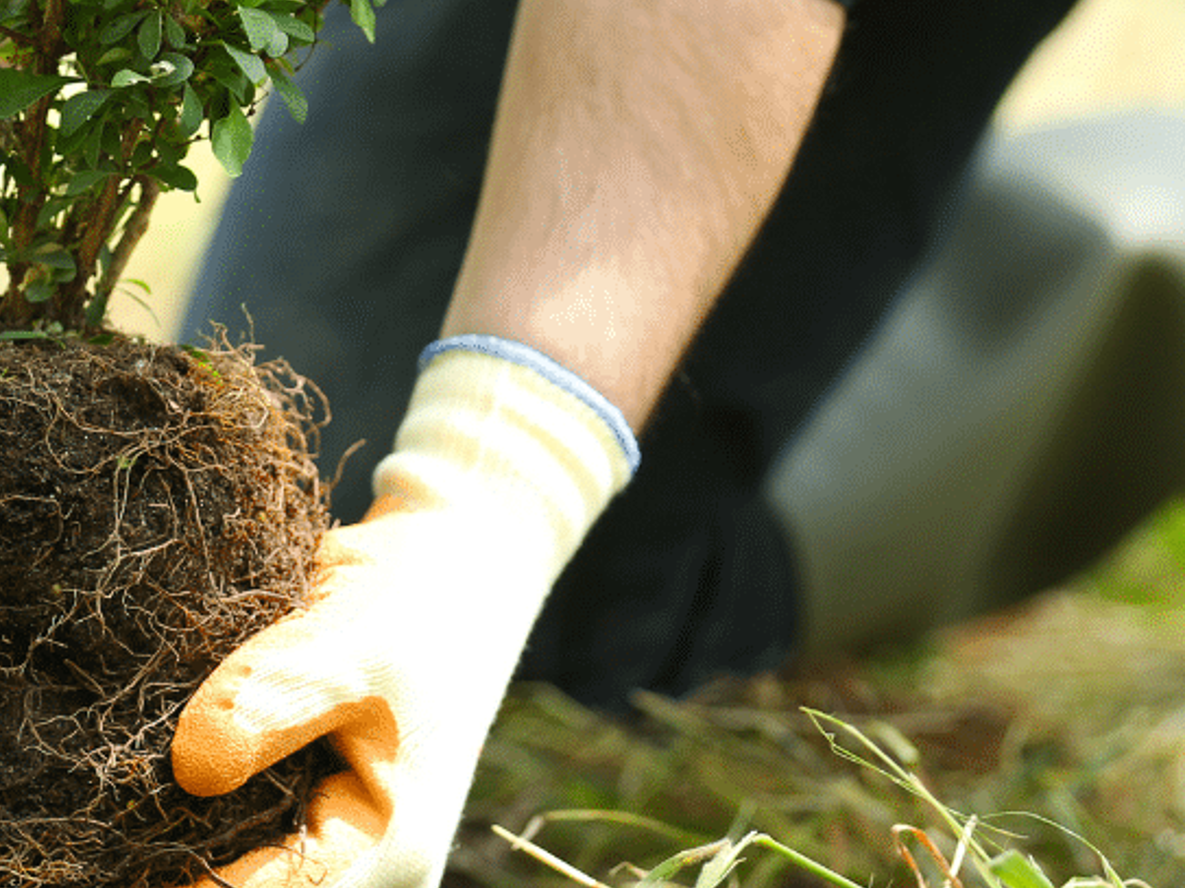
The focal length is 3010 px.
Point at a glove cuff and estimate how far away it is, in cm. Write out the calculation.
Position in the image: (511, 444)
Edges: (415, 393), (614, 496)
Apparent size = √((614 − 415)² + (496 − 393)²) = 224 px
Actual size ≈ 7.5 cm
Distance from the camera = focal length × actual size ÷ apparent size = 3010 × 7.5 ÷ 224 = 100.8 cm
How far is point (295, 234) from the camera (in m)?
1.51
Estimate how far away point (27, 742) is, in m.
0.91
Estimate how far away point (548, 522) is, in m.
1.01
